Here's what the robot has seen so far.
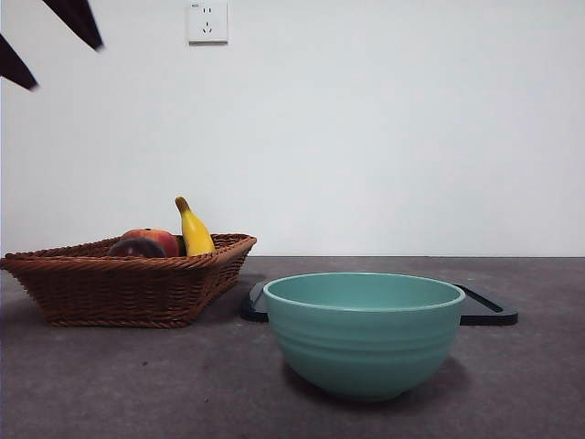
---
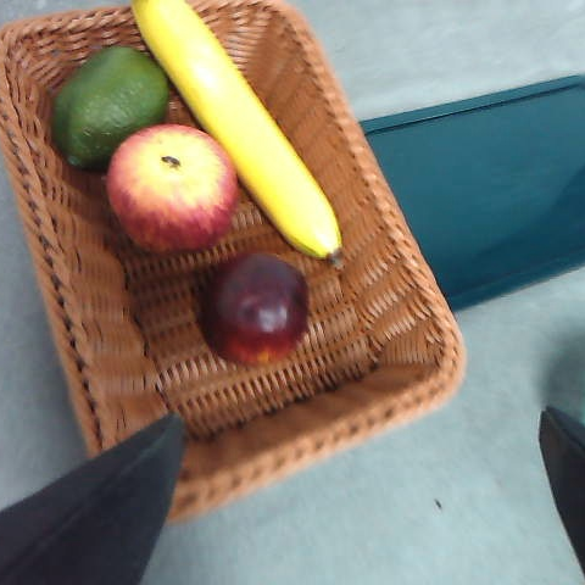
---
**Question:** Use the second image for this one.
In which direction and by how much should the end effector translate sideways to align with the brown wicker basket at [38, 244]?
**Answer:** 16.5 centimeters left

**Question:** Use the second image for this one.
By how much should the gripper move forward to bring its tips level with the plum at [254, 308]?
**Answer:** Roughly 15.8 centimeters

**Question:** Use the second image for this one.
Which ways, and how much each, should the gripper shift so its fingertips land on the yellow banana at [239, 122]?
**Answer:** 7.7 centimeters left, then 5.0 centimeters up, then 24.7 centimeters forward

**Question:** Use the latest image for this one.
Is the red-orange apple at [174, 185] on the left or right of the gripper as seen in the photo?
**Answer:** Left

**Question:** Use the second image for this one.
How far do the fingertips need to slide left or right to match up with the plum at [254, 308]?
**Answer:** 5.7 centimeters left

